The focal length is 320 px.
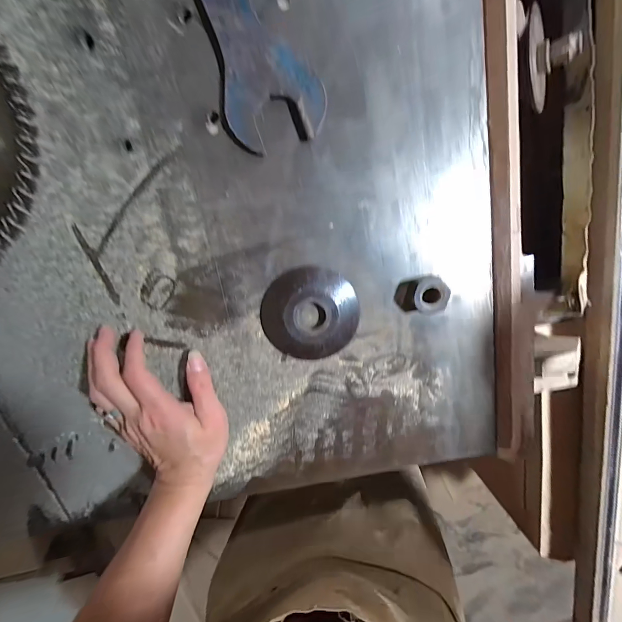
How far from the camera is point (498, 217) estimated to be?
329 millimetres

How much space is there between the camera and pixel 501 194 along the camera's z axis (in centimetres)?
32.2

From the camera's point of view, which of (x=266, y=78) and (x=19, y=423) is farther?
(x=19, y=423)

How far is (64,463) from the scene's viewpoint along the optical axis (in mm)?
381

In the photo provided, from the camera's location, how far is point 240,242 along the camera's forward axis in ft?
1.068

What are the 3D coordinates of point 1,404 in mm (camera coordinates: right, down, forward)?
(-343, 104, 359)

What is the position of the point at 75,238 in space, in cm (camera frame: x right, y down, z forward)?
(-23.4, -7.2, 32.1)

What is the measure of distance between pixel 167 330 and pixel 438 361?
0.978 feet

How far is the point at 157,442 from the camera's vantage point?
31.3 cm

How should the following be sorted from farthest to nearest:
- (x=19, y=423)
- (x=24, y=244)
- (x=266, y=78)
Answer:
(x=19, y=423)
(x=24, y=244)
(x=266, y=78)

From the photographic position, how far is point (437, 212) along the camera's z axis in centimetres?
33.2

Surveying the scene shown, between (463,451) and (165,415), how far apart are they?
0.347 metres

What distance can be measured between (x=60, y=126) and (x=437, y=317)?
416mm

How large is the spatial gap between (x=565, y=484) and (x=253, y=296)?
0.740 metres

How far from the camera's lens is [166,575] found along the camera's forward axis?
31.1 centimetres

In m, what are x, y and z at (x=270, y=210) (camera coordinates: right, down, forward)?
(-0.040, -0.099, 0.321)

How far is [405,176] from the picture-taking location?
1.053ft

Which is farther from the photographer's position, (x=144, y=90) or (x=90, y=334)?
(x=90, y=334)

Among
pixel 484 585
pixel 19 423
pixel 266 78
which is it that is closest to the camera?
pixel 266 78

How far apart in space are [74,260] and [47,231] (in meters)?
0.037

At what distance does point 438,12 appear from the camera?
297 mm

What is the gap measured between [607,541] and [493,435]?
440 mm

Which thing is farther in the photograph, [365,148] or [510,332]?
[510,332]
